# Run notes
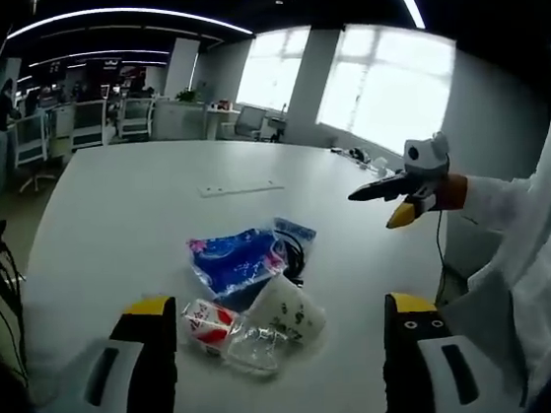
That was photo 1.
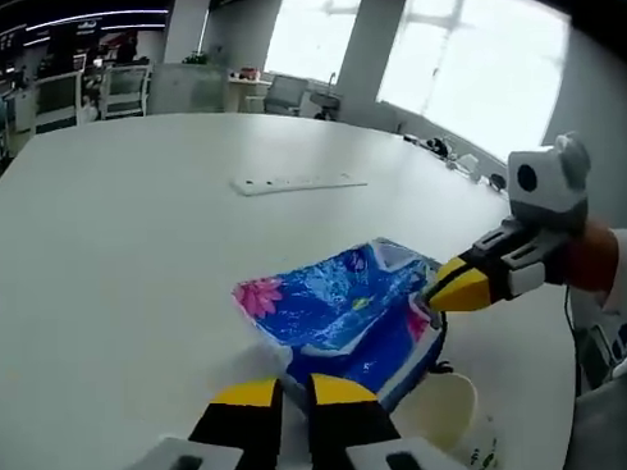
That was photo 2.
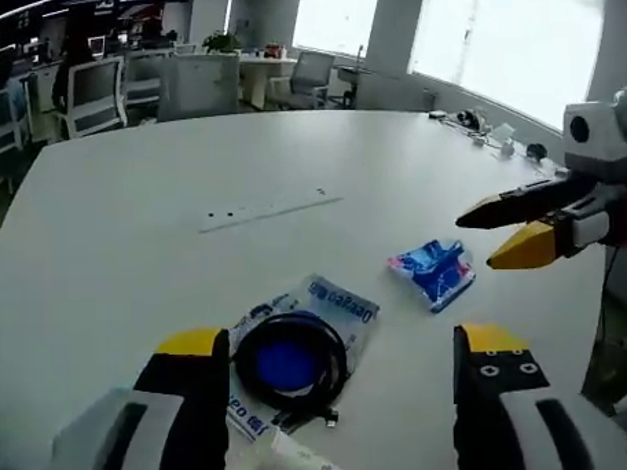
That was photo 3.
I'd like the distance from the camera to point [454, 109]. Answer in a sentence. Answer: Point [454, 109] lies at roughly 7.4 feet from the camera.
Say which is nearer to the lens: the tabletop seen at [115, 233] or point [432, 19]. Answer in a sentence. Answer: Comparing the tabletop seen at [115, 233] with point [432, 19], the nearer to the camera is the tabletop seen at [115, 233].
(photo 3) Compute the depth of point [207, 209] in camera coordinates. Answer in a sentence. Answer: The range from the camera to point [207, 209] is 1.6 feet.
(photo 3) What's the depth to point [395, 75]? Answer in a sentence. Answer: Point [395, 75] lies at roughly 8.7 feet from the camera.
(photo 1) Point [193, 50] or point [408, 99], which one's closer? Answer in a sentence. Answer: Of point [193, 50] and point [408, 99], the one nearer the lens is point [408, 99].
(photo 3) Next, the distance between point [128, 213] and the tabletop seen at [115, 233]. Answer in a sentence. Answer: Between point [128, 213] and the tabletop seen at [115, 233], the distance is 0.2 feet.
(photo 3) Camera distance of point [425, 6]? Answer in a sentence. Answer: Seen from the camera, point [425, 6] lies at a depth of 6.7 feet.
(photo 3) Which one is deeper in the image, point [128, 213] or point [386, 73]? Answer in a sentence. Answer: In terms of distance to the camera, between point [386, 73] and point [128, 213] the larger belongs to point [386, 73].
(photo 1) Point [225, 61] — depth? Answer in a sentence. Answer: Point [225, 61] appears at a camera distance of 14.6 feet.
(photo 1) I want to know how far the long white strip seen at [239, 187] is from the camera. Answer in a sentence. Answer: The photo places the long white strip seen at [239, 187] at a depth of 2.0 feet.
